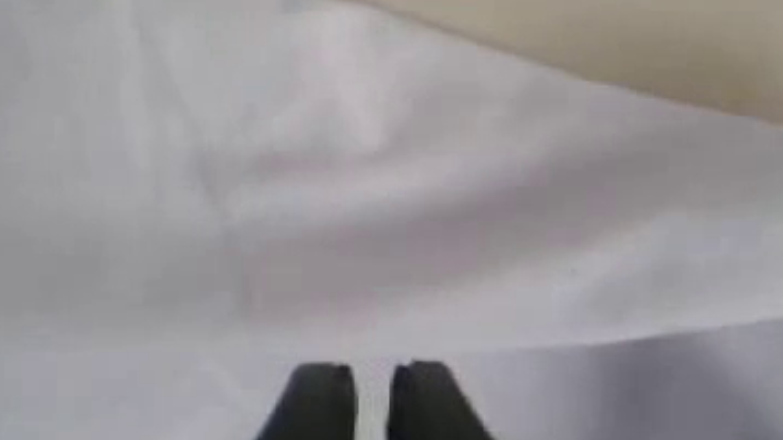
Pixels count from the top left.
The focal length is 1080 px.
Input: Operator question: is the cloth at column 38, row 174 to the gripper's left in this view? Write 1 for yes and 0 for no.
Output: 1
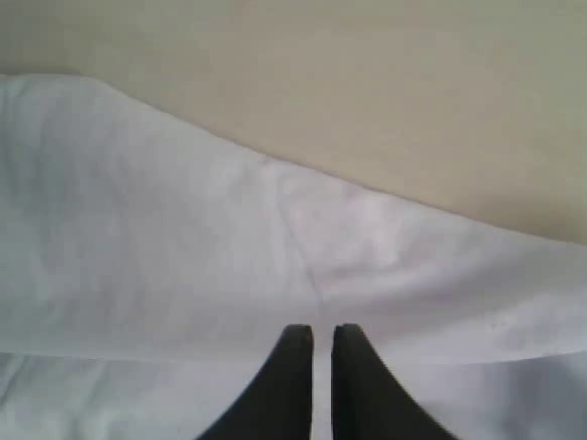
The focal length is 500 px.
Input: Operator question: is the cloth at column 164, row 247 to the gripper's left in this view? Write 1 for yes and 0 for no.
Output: 1
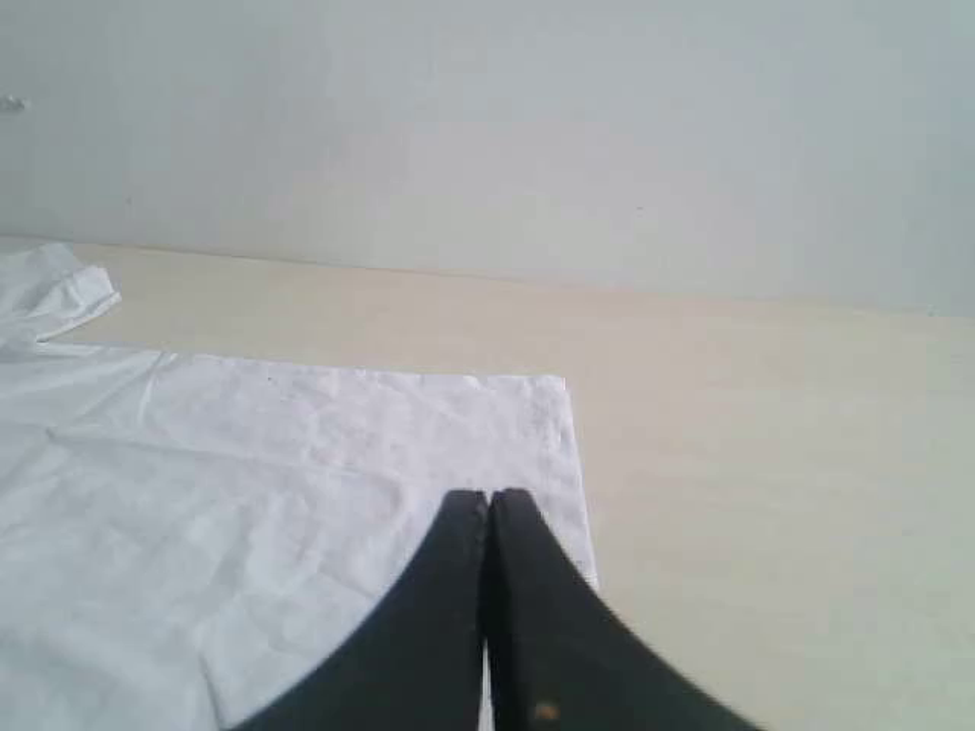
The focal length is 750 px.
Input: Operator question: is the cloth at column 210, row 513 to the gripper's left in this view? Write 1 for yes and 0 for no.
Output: 1
